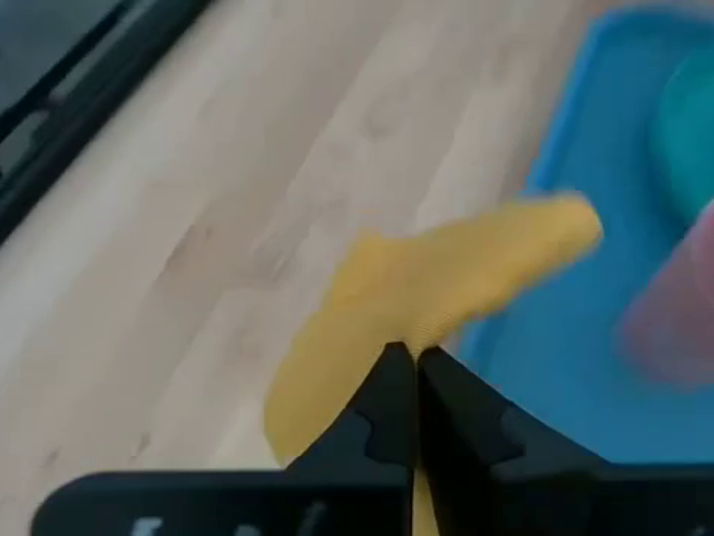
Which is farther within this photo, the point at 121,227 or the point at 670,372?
the point at 121,227

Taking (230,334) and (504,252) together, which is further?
(230,334)

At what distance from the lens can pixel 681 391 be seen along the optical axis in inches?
11.25

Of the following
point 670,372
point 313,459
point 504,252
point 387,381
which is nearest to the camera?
point 313,459

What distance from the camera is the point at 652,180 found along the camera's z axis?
13.84 inches

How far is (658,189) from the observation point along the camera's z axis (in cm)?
34.8

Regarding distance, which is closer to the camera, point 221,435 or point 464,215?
point 221,435

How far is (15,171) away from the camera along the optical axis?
0.347m

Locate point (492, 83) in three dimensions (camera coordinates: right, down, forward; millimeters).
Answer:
(111, -151, 400)

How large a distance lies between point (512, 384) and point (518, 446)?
9.61 inches

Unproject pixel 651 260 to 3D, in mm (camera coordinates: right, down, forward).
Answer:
(197, -5, 323)

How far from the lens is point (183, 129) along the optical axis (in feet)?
1.250

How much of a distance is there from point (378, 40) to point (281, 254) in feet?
0.725

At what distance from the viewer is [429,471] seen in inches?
3.48

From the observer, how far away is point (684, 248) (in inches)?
9.00

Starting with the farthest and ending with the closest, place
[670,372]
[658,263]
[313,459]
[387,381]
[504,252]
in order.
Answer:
[658,263] > [670,372] > [504,252] > [387,381] > [313,459]

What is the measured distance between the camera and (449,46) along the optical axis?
42.0cm

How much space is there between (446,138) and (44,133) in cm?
29.9

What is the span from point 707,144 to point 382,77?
0.246m

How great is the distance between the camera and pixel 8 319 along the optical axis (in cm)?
31.3

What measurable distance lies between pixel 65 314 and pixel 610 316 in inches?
13.72

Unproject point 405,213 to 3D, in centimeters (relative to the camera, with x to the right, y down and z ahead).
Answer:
(3.4, -3.8, 34.5)

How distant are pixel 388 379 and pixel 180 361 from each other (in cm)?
24.6
